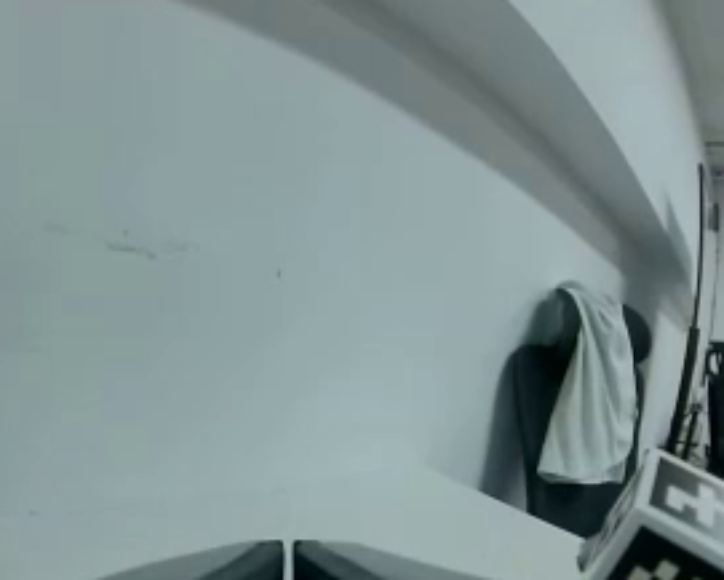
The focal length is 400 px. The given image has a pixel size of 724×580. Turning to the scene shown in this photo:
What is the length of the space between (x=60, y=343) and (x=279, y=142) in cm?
33.8

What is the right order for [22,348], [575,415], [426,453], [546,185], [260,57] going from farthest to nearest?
[546,185], [575,415], [426,453], [260,57], [22,348]

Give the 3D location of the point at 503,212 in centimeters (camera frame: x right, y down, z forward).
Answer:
(29.2, -16.0, 83.4)

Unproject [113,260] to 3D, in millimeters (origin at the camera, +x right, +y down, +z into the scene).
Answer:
(-241, -34, 347)

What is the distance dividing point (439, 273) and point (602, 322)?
461 mm

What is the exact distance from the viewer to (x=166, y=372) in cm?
38.4

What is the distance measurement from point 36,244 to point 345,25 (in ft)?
1.666

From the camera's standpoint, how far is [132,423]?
35.8 cm

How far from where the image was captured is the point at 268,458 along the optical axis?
474 mm

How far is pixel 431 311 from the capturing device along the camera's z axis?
2.233 feet

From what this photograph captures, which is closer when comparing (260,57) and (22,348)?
(22,348)

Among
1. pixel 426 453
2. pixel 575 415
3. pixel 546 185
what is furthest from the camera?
pixel 546 185

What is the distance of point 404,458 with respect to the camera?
0.656 metres

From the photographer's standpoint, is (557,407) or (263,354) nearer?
(263,354)

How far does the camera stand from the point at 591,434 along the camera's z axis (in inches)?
31.57

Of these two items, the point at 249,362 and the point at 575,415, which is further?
the point at 575,415

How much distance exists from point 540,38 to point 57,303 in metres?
0.775

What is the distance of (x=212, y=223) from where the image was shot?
1.375 ft

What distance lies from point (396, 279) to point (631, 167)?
2.664ft

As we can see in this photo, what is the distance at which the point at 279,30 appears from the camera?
1.551 ft

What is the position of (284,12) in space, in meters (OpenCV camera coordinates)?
(-0.087, -0.369, 0.478)

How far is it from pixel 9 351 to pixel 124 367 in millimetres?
114

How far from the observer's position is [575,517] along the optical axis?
81.1 centimetres
